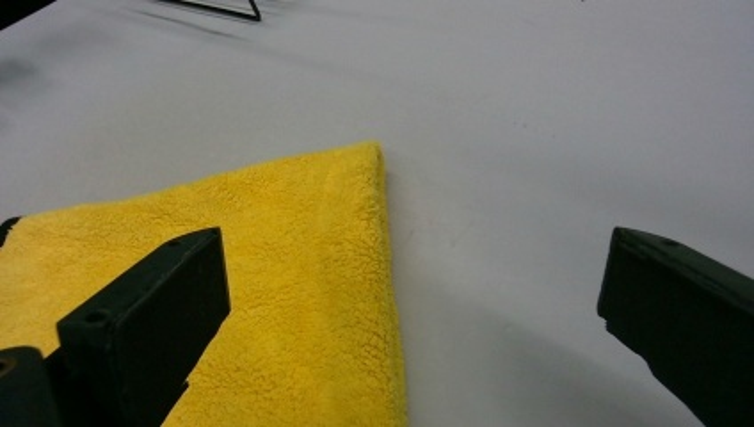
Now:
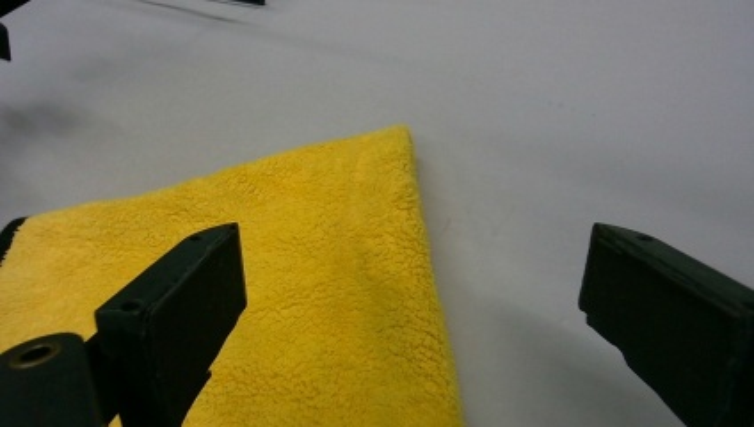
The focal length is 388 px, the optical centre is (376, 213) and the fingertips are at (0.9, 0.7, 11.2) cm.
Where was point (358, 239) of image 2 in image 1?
[321, 246]
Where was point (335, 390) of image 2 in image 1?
[290, 384]
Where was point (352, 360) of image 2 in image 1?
[308, 356]
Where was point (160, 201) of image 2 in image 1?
[146, 205]
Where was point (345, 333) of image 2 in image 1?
[304, 332]
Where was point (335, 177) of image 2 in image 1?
[307, 187]
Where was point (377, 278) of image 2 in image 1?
[334, 282]
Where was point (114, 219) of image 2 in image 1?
[102, 221]
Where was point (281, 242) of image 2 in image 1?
[254, 247]
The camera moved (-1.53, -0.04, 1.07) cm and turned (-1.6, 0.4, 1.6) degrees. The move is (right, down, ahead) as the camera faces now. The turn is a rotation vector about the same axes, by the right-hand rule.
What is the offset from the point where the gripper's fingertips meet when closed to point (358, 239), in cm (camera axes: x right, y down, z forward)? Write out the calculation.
Same point in image 1: (321, 246)
Lens distortion: small
With the camera's turn undone = (321, 246) rotated by (1.6, -0.4, -1.6) degrees = (319, 237)
Parallax in x = 319 - 358 = -39 px
Pixels from centre = 319 - 376 = -57 px
Depth = (focal length · move right - pixels from centre · move ahead) / parallax = (388 · (-1.53) - (-57) · 1.07) / (-39) = (-593.64 - (-60.99)) / (-39) = -532.65 / (-39) = 13.7 cm
Right of the camera = (x - centre x) · depth / focal length = (358 - 376) · 13.7 / 388 = -0.6 cm
Down from the camera = (y - centre y) · depth / focal length = (239 - 213) · 13.7 / 388 = 0.9 cm
From the fingertips = (right, down, depth) - fingertips = (-0.6, 0.9, 13.7) - (0.9, 0.7, 11.2) = (-1.5, 0.2, 2.5) cm
Between the fingers? no
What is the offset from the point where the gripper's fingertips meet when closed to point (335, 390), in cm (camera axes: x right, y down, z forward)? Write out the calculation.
Same point in image 1: (290, 384)
Lens distortion: small
With the camera's turn undone = (290, 384) rotated by (1.6, -0.4, -1.6) degrees = (293, 374)
Parallax in x = 293 - 335 = -42 px
Pixels from centre = 293 - 376 = -83 px
Depth = (focal length · move right - pixels from centre · move ahead) / parallax = (388 · (-1.53) - (-83) · 1.07) / (-42) = (-593.64 - (-88.81)) / (-42) = -504.83 / (-42) = 12.0 cm
Right of the camera = (x - centre x) · depth / focal length = (335 - 376) · 12.0 / 388 = -1.3 cm
Down from the camera = (y - centre y) · depth / focal length = (390 - 213) · 12.0 / 388 = 5.5 cm
From the fingertips = (right, down, depth) - fingertips = (-1.3, 5.5, 12.0) - (0.9, 0.7, 11.2) = (-2.2, 4.8, 0.8) cm
Between the fingers? no
